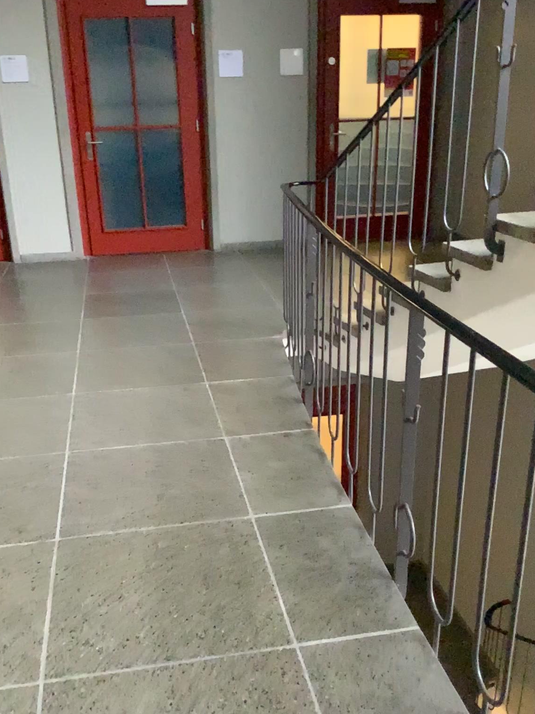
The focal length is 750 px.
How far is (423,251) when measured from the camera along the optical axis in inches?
133

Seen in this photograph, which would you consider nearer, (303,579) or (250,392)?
(303,579)

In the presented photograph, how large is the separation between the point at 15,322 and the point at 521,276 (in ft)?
11.0

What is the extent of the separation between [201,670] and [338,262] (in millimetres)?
1863

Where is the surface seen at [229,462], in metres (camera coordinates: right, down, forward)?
(-0.16, 0.44, 3.07)

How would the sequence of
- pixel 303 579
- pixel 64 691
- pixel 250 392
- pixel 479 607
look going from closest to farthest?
pixel 479 607
pixel 64 691
pixel 303 579
pixel 250 392

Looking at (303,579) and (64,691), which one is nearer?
(64,691)

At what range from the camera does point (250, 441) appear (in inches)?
128

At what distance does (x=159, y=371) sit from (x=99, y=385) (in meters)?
0.35

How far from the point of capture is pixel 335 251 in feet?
10.6

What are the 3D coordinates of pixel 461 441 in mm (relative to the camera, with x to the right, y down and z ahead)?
(462, 201, 1782)

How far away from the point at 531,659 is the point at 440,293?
201 centimetres

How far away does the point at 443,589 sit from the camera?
6.29 feet

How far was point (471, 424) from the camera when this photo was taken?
68.0 inches

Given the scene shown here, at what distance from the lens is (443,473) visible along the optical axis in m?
1.88

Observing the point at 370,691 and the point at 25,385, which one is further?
the point at 25,385

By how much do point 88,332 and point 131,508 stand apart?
2.19 meters

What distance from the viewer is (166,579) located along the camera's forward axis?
2.34 meters

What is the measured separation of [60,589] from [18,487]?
28.0 inches

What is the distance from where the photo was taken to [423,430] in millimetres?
2058

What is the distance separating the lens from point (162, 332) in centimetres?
470

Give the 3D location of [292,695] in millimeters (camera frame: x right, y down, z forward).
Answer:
(65, 861, 1878)

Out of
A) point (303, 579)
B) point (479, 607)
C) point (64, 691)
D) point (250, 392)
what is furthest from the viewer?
point (250, 392)
